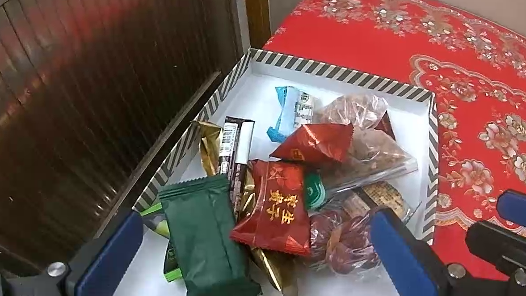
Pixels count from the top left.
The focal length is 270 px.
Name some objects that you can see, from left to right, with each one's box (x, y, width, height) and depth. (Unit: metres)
green snack packet: [140, 203, 42, 80], 0.198 m
red snack packet: [230, 160, 80, 96], 0.180 m
blue and white packet: [267, 86, 49, 57], 0.271 m
red snack packet: [270, 123, 84, 43], 0.187 m
green snack packet: [304, 173, 23, 37], 0.211 m
clear plastic snack bag: [306, 182, 115, 93], 0.166 m
clear plastic snack bag: [312, 94, 83, 44], 0.248 m
clear plastic snack bag: [320, 128, 98, 70], 0.195 m

